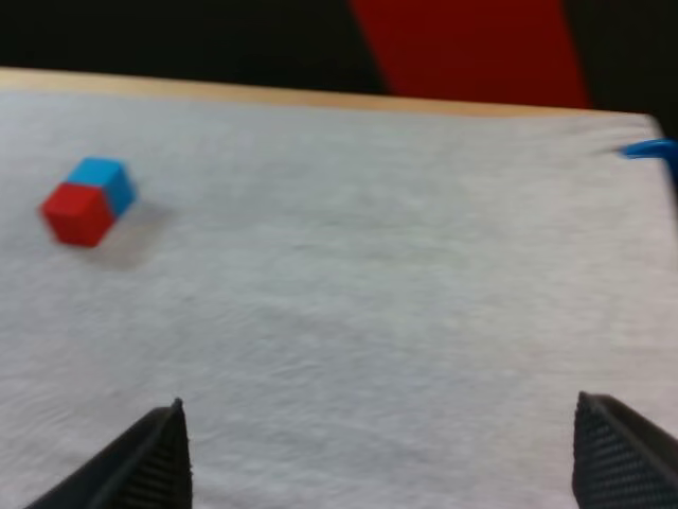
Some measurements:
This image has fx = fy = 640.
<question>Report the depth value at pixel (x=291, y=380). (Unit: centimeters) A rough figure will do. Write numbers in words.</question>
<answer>Forty-six centimetres</answer>
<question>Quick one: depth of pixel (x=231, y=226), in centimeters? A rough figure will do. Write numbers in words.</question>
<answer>Fifty-nine centimetres</answer>
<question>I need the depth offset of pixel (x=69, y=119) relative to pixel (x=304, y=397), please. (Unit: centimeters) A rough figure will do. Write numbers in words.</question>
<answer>Twenty-nine centimetres</answer>
